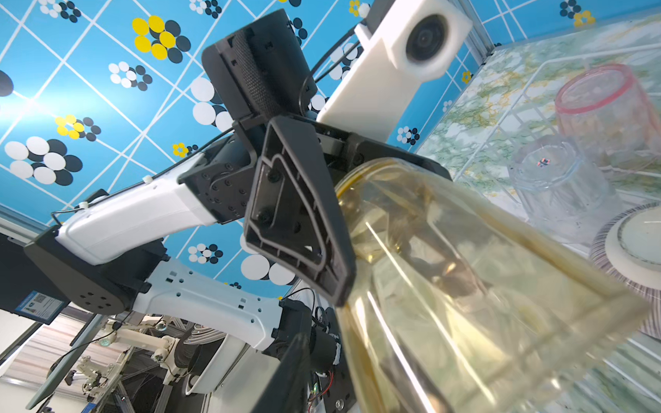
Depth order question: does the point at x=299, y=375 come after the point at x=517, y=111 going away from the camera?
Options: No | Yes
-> No
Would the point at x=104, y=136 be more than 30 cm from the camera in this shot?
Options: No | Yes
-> Yes
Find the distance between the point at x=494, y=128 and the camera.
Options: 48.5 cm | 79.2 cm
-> 48.5 cm
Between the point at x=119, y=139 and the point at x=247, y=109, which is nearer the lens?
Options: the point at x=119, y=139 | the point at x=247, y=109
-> the point at x=247, y=109
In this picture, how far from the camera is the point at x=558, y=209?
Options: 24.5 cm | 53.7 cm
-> 24.5 cm
